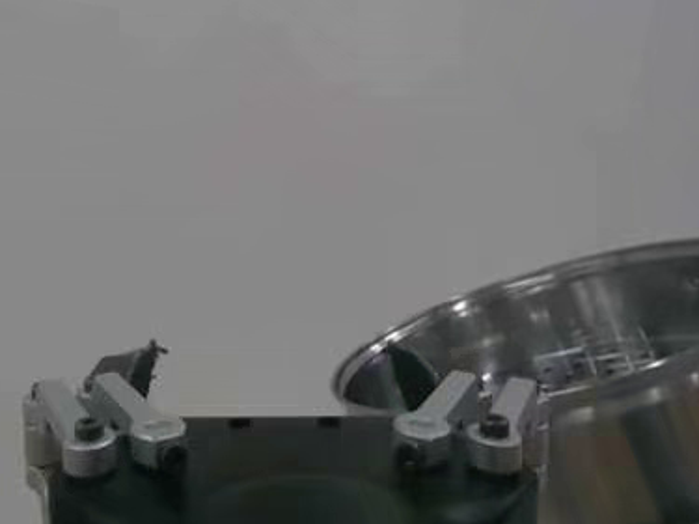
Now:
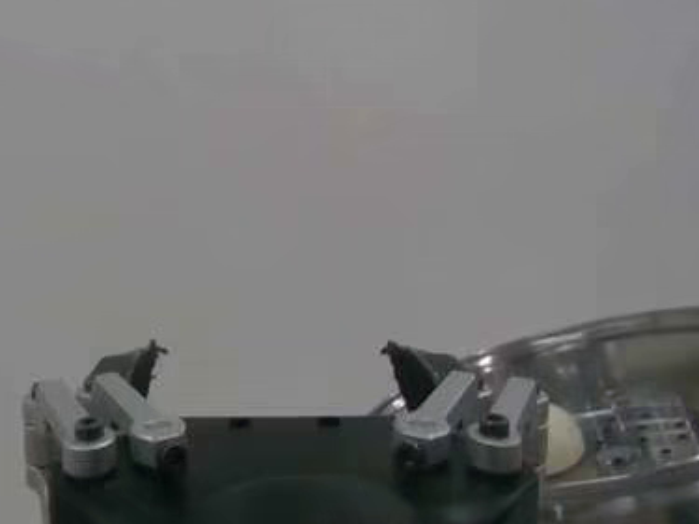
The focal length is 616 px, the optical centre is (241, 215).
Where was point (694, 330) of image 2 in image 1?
[658, 265]
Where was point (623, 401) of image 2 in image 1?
[592, 339]
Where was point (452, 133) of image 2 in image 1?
[424, 87]
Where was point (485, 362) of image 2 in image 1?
[460, 307]
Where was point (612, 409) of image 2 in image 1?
[581, 347]
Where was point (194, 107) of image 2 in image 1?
[167, 68]
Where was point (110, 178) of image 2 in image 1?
[85, 141]
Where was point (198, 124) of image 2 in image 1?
[171, 85]
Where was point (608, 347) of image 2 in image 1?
[577, 287]
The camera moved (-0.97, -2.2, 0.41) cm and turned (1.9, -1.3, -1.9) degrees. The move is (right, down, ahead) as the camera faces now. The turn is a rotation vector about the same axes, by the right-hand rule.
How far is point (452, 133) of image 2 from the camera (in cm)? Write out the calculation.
In image 1: (424, 87)
Lens distortion: small
With the camera's turn undone = (424, 87) rotated by (-1.9, 1.3, 1.9) degrees = (442, 114)
Shift in y = 114 − 133 = -19 px
Pixels from centre = 114 − 215 = -101 px
Depth = (focal length × move down − pixels from centre × move ahead) / shift = (616 × (-2.2) − (-101) × 0.41) / (-19) = (-1355.2 − (-41.41)) / (-19) = -1313.79 / (-19) = 69.1 cm
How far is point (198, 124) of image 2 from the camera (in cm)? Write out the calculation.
In image 1: (171, 85)
Lens distortion: small
With the camera's turn undone = (171, 85) rotated by (-1.9, 1.3, 1.9) degrees = (189, 104)
Shift in y = 104 − 124 = -20 px
Pixels from centre = 104 − 215 = -111 px
Depth = (focal length × move down − pixels from centre × move ahead) / shift = (616 × (-2.2) − (-111) × 0.41) / (-20) = (-1355.2 − (-45.51)) / (-20) = -1309.69 / (-20) = 65.5 cm
